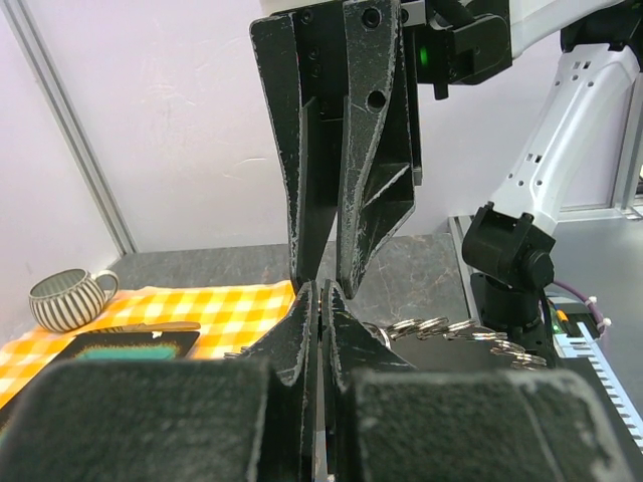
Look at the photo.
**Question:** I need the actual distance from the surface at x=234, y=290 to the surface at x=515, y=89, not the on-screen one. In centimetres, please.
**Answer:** 57.5 cm

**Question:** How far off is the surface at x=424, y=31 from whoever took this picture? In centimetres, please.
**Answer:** 26.4 cm

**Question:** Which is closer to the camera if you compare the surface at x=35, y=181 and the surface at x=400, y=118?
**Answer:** the surface at x=400, y=118

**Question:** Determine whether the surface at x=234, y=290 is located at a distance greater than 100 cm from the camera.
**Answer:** no

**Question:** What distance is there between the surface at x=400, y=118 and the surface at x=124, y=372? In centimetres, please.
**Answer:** 17.6 cm

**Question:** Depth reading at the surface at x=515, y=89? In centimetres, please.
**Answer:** 64.6 cm

